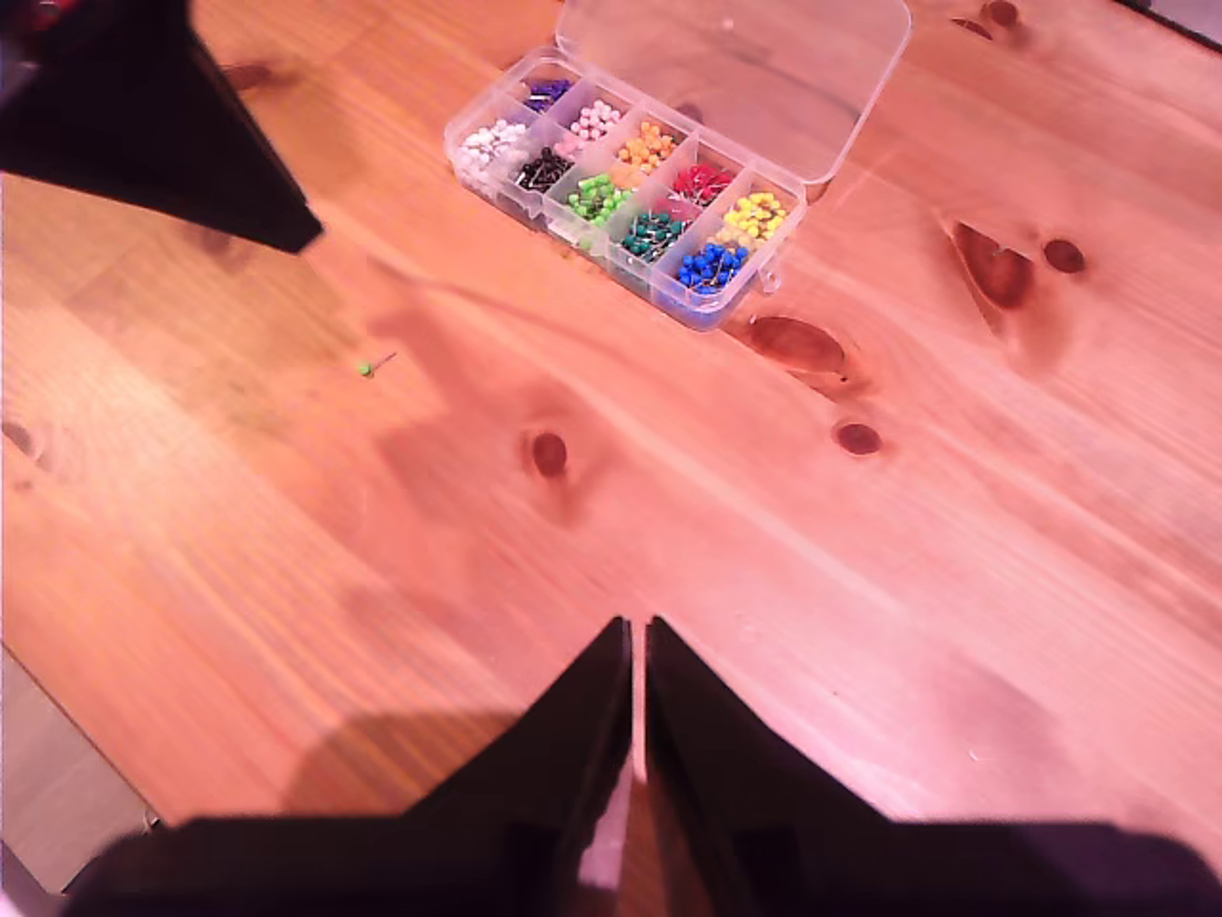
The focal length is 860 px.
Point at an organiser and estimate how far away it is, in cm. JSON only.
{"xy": [760, 94], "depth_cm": 35.0}
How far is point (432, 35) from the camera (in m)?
0.369
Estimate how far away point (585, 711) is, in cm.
10.0
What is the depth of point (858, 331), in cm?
30.2
